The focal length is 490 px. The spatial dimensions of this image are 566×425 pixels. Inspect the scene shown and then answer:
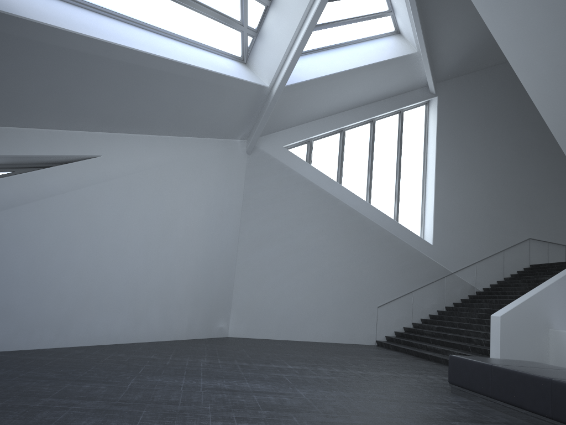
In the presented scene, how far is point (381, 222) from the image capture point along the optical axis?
1725 centimetres

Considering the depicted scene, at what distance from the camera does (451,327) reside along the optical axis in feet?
48.2

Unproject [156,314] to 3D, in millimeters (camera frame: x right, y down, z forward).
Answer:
(-2890, 2321, 11215)

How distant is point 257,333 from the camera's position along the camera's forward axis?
48.4 ft

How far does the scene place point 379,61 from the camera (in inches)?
621

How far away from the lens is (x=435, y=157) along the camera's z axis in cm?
1876

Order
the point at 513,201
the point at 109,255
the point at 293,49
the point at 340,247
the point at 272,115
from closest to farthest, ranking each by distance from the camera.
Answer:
the point at 109,255, the point at 293,49, the point at 272,115, the point at 340,247, the point at 513,201

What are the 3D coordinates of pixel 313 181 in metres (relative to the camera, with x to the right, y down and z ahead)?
(1.02, -1.04, 16.26)

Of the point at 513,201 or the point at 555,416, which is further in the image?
the point at 513,201

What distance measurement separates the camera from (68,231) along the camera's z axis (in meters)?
8.81

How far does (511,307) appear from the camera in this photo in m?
10.4

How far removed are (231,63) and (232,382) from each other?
866 cm

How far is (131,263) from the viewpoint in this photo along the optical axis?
34.1 ft

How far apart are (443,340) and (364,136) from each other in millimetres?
7961

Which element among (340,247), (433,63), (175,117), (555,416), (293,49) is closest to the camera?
(555,416)

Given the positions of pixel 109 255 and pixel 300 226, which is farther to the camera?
pixel 300 226

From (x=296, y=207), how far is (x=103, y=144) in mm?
7360

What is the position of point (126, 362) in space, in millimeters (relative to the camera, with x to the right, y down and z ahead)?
(-2460, 2348, 7696)

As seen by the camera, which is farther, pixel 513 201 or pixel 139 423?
pixel 513 201

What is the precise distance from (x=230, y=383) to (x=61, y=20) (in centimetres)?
598

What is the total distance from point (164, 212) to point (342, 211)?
7038 mm

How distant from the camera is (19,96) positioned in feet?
25.3

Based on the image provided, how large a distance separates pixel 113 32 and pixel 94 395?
6240 millimetres
